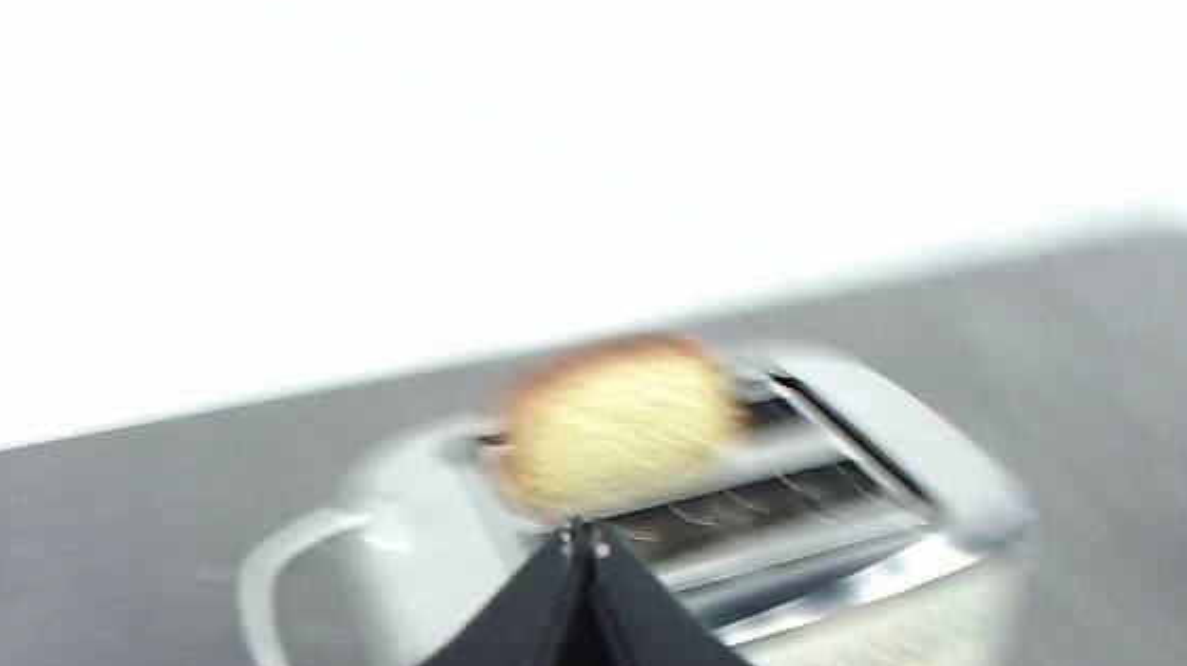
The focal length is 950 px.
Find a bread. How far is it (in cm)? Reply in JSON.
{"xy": [616, 420], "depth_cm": 38.2}
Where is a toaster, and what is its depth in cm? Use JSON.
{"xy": [846, 546], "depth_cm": 34.8}
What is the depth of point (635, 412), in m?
0.385
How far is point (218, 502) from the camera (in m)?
0.658
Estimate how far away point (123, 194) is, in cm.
66.3
